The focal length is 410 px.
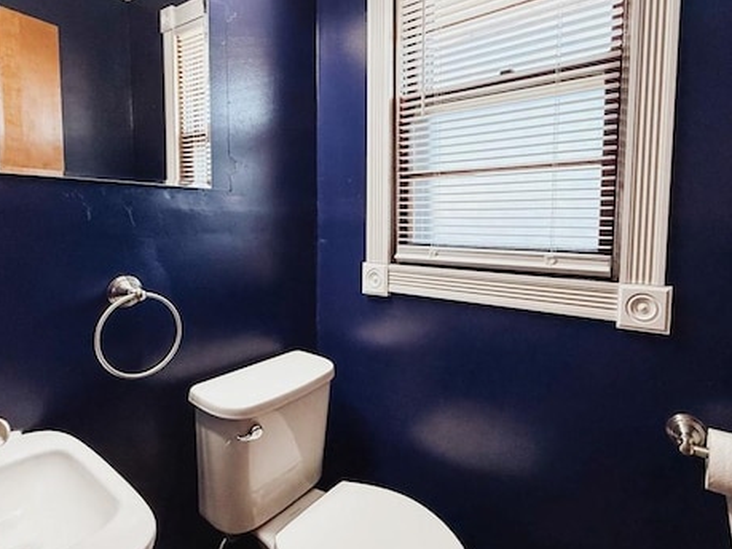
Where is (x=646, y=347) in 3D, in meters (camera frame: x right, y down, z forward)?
(0.66, 0.17, 0.91)

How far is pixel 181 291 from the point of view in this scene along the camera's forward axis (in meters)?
1.19

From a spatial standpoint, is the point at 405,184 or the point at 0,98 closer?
the point at 0,98

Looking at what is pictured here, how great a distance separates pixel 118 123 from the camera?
104 centimetres

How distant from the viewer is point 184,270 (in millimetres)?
1191

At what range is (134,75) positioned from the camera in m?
1.06

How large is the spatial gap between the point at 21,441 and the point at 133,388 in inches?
9.0

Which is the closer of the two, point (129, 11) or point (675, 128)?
point (675, 128)

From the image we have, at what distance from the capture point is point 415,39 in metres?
1.22

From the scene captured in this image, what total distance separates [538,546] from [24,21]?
1.76 m

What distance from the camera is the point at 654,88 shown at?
32.8 inches

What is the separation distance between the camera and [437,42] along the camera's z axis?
3.88 feet

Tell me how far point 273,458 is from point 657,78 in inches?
53.2

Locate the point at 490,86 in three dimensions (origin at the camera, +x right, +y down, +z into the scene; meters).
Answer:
(0.35, -0.53, 1.10)

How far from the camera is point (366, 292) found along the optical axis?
55.4 inches

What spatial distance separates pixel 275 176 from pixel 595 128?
96cm

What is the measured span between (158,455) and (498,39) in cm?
146

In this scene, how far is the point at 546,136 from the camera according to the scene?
102cm

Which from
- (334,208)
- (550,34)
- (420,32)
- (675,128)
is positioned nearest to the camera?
(675,128)

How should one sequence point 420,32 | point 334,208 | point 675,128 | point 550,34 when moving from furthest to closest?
point 334,208 > point 420,32 > point 550,34 > point 675,128

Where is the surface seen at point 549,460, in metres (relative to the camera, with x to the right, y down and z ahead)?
(0.50, 0.49, 1.09)

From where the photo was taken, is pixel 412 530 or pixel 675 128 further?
pixel 412 530

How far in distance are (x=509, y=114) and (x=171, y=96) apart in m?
0.91
